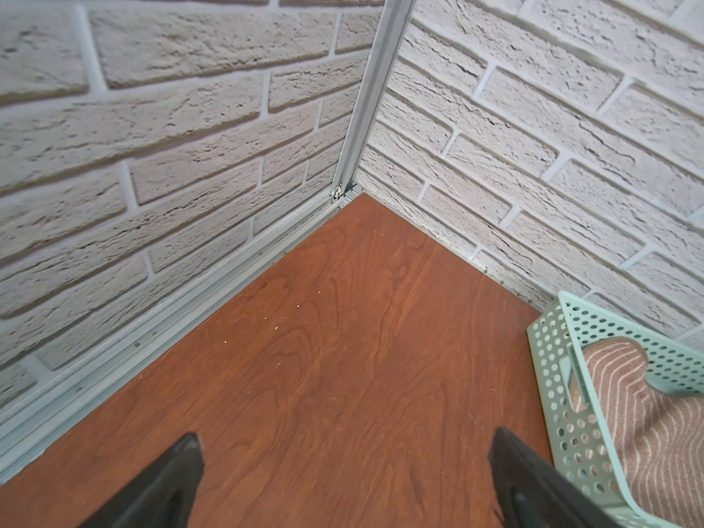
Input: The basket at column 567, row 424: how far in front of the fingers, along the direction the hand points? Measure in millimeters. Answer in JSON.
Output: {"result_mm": 161}
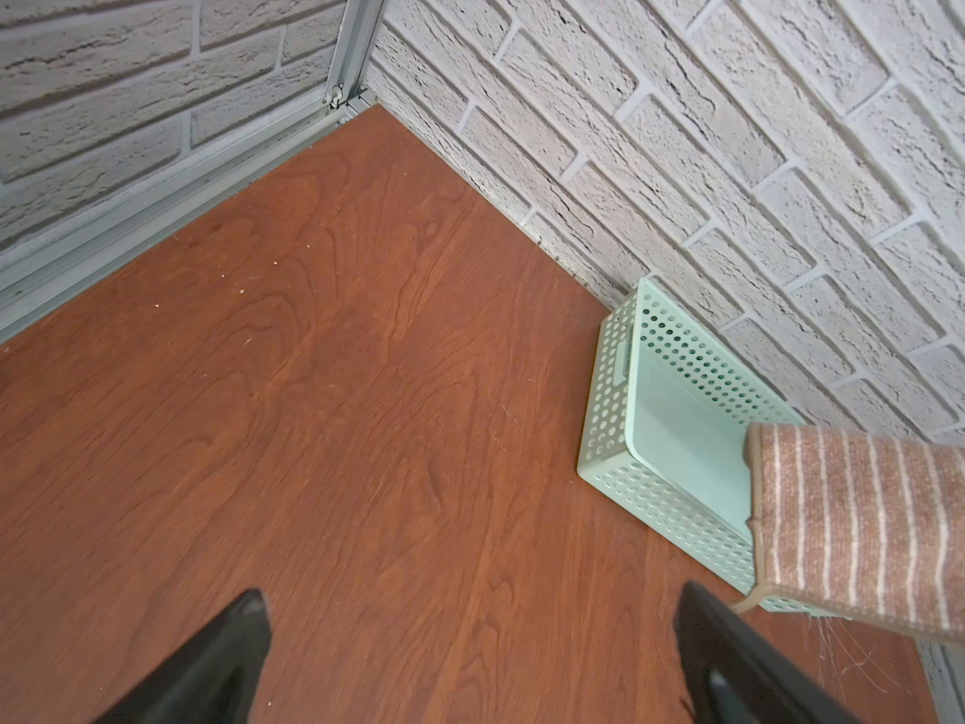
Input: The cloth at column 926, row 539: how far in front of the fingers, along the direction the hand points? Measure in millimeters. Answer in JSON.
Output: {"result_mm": 130}
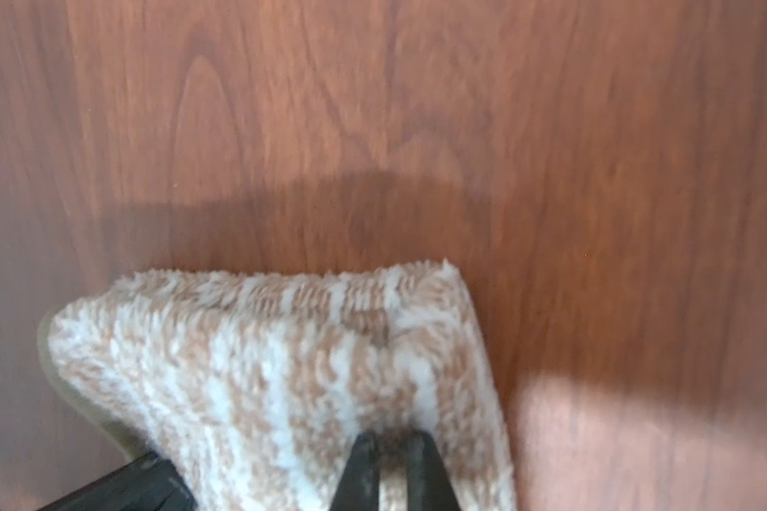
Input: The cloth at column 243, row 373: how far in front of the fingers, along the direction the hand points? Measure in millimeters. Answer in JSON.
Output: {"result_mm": 19}
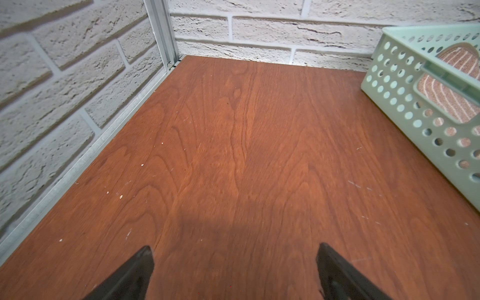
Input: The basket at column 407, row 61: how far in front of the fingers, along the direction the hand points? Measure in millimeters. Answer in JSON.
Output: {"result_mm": 187}
